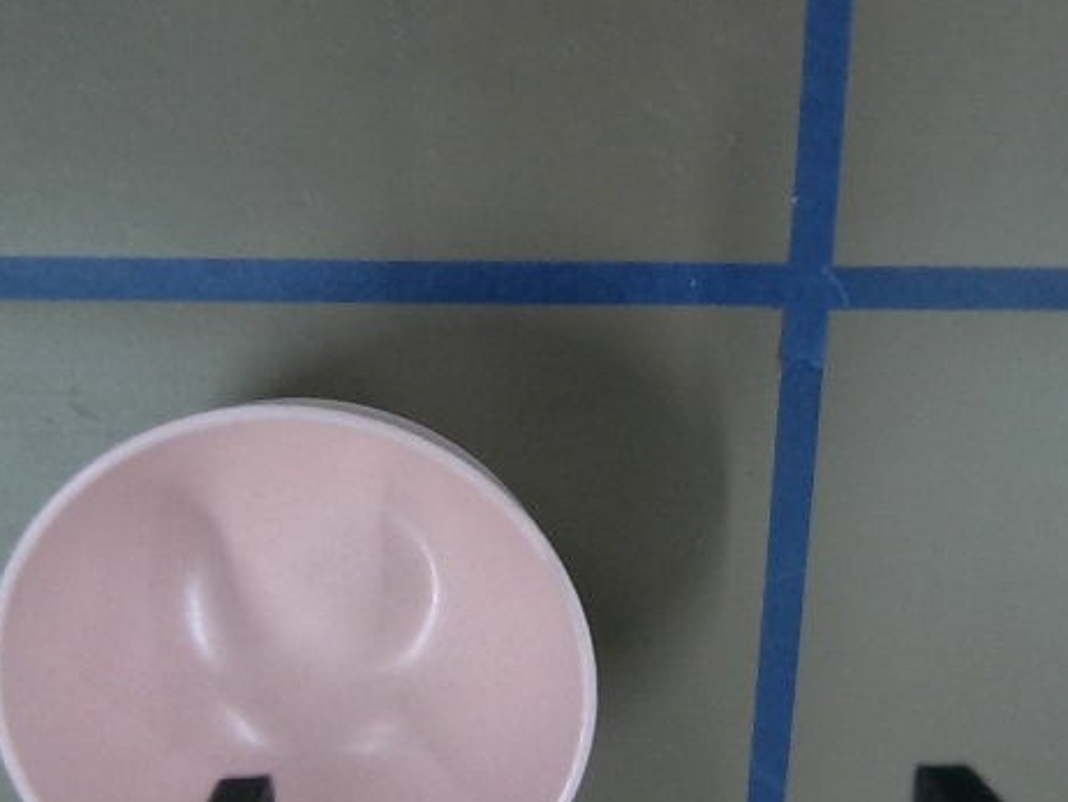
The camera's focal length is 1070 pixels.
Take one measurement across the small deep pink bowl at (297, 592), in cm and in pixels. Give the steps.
True size: about 11.9 cm
Edges: (1, 580), (586, 761)
Size in the image = sqrt((586 - 1)^2 + (761 - 580)^2) = 612 px
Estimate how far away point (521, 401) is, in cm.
25.0
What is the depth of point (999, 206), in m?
0.24
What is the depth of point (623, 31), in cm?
23.0
